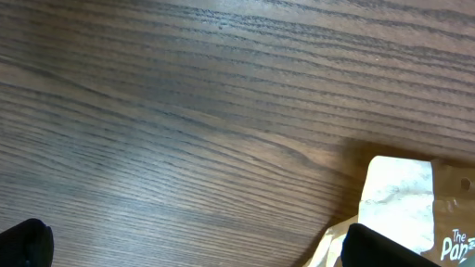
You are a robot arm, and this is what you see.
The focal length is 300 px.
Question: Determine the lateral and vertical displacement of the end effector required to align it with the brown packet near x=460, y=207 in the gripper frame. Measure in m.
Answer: right: 0.165, down: 0.052

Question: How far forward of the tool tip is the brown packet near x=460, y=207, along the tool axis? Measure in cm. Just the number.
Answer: 7.5

